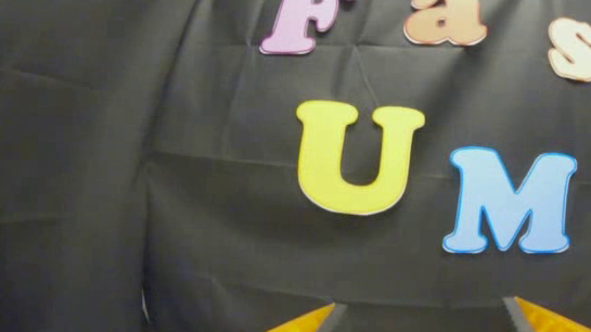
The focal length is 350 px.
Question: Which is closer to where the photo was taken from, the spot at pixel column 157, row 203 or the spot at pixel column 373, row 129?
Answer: The spot at pixel column 373, row 129

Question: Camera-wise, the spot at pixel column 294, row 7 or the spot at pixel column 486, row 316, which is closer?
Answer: The spot at pixel column 486, row 316

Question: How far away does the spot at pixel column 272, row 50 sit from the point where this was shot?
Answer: 42.5in

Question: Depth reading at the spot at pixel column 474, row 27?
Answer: 33.6in

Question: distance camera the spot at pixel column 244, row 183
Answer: 40.8in

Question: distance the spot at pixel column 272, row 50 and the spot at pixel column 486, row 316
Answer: 44.3in

